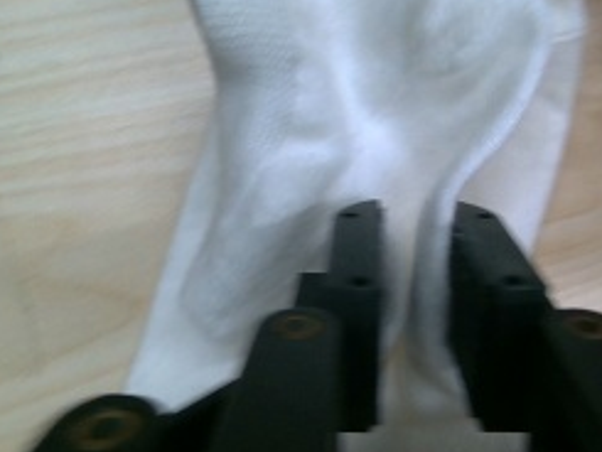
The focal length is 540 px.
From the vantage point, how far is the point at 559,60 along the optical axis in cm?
12.4

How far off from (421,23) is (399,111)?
0.019 metres

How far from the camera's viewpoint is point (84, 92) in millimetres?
131

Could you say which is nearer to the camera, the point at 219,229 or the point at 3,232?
the point at 219,229

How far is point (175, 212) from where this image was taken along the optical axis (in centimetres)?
12.9

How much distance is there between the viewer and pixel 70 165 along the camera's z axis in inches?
5.10

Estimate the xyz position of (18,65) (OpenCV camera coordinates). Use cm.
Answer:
(-6.3, -3.6, 13.1)

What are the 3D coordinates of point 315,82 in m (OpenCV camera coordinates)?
(0.003, -0.030, 0.112)

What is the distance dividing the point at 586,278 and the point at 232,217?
8.9cm

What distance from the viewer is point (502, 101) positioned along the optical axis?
0.360ft

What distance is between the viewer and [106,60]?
0.131 meters

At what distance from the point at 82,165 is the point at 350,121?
0.203 ft

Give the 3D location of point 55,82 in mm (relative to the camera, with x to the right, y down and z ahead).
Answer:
(-55, -32, 131)

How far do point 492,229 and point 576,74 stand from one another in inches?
2.48

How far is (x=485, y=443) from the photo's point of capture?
0.115 metres

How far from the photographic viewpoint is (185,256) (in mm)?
122

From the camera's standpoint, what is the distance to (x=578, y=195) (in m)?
0.128

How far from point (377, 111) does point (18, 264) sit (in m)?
0.087

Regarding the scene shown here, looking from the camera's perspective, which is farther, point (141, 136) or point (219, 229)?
point (141, 136)
